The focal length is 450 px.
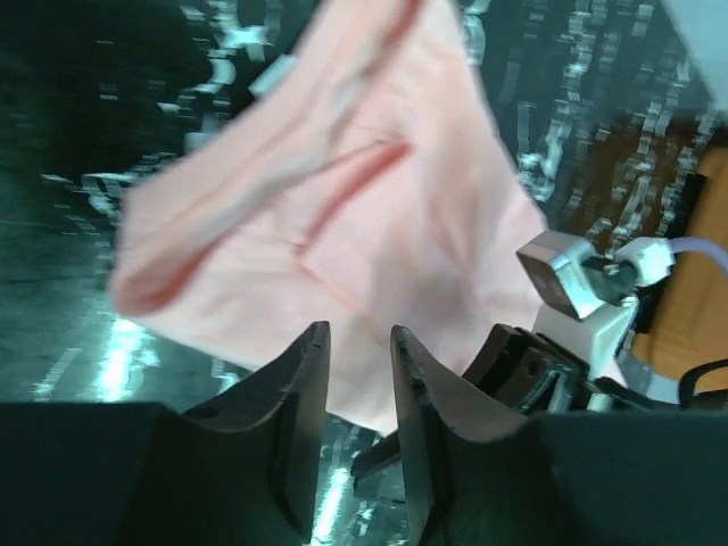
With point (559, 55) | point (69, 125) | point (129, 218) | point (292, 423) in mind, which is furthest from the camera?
point (559, 55)

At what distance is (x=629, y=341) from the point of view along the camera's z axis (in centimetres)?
64.7

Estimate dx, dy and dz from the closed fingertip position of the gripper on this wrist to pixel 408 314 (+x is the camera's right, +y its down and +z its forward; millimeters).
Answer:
(31, 6, 152)

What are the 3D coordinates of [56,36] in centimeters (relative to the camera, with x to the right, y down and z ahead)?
(-10.9, -8.4, 15.4)

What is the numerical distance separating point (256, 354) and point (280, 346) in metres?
0.014

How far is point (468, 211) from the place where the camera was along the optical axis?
31.0cm

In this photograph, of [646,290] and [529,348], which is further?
[646,290]

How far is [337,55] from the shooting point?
0.218 m

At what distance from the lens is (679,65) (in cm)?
46.9

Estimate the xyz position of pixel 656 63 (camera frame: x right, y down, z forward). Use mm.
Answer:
(290, -213, 436)

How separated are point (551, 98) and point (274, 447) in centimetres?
36.3

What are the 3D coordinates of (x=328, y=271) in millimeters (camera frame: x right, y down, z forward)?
(-21, -3, 252)

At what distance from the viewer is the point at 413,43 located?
0.244 m

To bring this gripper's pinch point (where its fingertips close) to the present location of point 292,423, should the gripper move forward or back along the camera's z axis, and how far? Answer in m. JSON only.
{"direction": "back", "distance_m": 0.073}

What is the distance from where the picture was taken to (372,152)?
249 millimetres

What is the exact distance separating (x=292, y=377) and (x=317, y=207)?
0.156 meters

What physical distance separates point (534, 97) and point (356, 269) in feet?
0.645

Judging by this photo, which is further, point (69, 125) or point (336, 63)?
point (336, 63)

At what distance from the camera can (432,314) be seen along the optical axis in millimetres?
316

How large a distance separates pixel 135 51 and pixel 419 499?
18.5 cm

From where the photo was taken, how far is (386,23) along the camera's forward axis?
9.05 inches

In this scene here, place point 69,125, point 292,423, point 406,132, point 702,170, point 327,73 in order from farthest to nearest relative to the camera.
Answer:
point 702,170, point 406,132, point 327,73, point 69,125, point 292,423

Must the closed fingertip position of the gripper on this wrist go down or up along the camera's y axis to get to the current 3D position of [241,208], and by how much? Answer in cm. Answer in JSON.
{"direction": "up", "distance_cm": 5.3}

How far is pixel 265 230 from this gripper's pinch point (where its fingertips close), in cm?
10.2

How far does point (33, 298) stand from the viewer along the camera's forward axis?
0.570 ft

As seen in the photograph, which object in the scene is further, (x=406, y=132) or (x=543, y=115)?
(x=543, y=115)
